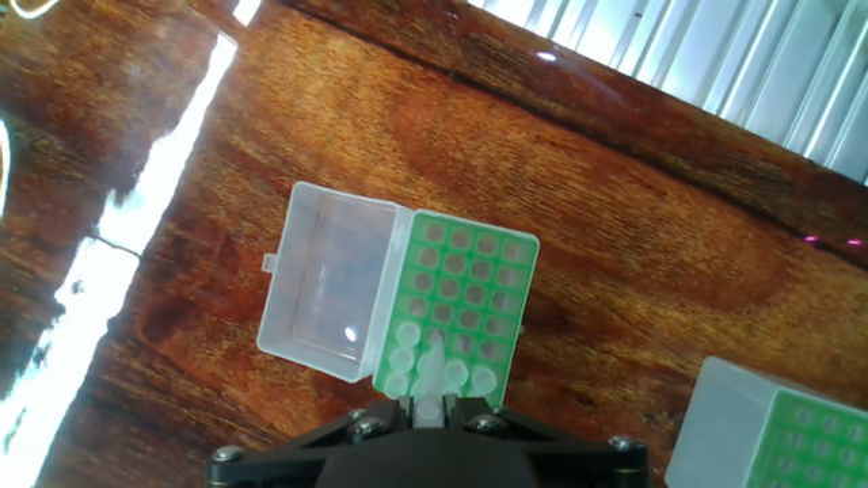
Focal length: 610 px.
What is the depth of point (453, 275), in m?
0.399
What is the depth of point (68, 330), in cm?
54.4
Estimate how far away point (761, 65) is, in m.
0.532
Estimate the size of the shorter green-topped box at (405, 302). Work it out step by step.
True span ≈ 19.1 cm
Endpoints: (268, 271), (520, 328)
Span in pixels = √((520 − 268)² + (328 − 271)²) = 258 px
